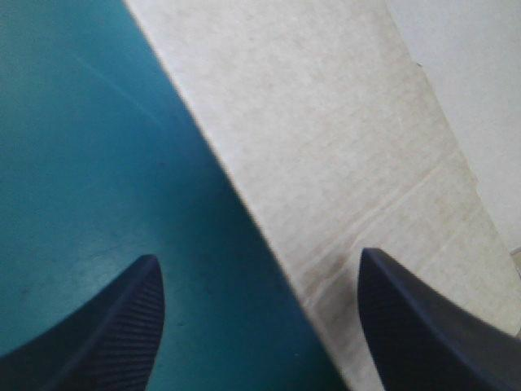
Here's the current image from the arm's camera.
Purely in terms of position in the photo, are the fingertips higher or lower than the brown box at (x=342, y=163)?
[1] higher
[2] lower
2
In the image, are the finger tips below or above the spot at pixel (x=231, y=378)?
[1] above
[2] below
1
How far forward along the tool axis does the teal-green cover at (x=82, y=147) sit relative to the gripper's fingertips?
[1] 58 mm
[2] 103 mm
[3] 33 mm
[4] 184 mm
2
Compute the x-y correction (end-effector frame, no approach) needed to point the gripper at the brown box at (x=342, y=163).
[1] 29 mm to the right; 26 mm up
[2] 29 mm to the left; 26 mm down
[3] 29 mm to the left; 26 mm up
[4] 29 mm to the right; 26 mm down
1
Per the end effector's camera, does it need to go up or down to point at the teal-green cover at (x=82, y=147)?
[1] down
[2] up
2
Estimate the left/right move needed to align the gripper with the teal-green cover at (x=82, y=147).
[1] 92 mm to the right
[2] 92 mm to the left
2
